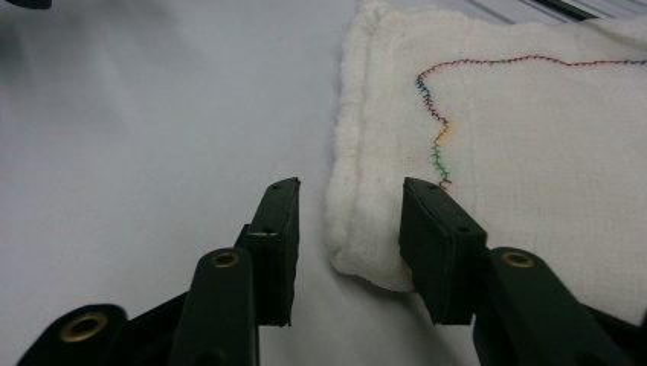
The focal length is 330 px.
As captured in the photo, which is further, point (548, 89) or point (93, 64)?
point (93, 64)

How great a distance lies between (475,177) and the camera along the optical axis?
114 millimetres

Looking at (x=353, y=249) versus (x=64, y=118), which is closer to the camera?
(x=353, y=249)

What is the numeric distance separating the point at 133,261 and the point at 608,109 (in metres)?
0.190

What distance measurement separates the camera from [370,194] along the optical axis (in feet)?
0.381

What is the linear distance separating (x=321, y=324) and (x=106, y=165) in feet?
0.416

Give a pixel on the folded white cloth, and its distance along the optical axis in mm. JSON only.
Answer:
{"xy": [534, 153], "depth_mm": 116}

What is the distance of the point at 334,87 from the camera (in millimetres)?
167

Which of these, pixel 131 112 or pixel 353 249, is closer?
pixel 353 249

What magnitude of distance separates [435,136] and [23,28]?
287 millimetres

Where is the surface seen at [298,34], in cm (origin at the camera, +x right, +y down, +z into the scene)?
(-1.4, -8.7, 19.3)

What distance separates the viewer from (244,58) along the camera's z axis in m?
0.187

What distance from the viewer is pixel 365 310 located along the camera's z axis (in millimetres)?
112

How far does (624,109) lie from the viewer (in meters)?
0.120

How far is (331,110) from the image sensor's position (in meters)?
0.160

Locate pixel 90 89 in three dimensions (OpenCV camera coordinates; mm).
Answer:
(-133, -54, 189)

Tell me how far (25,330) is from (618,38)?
267 mm

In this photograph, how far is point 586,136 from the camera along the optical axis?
117mm
